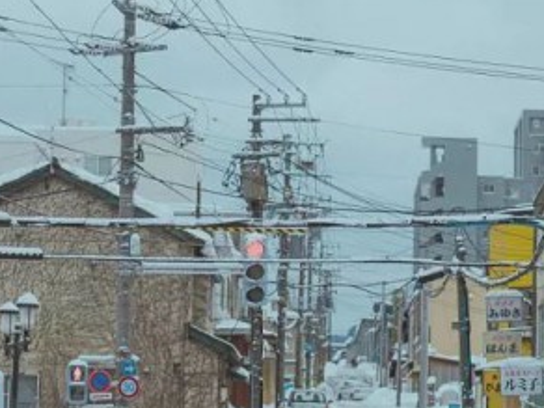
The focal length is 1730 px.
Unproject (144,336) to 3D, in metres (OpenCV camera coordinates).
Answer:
(-4.65, 4.82, 62.93)

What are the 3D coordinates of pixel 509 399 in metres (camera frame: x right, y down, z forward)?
(8.63, 7.10, 62.21)

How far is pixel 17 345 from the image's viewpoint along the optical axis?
32.4 meters

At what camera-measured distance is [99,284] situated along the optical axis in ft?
206

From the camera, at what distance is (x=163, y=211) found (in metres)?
60.5

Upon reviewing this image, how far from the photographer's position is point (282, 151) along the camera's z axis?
5905cm

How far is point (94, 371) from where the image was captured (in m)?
34.5

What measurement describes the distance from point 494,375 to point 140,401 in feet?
45.5

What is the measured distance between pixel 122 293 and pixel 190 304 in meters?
29.1

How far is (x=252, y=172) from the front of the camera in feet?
153

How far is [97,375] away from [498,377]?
21.5 meters

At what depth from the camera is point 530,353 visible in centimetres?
5564

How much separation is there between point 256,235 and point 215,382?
95.1ft

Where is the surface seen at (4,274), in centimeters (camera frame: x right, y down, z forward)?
(-955, 254, 6204)

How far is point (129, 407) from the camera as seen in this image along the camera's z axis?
3434 centimetres

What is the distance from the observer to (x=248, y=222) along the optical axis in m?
27.3
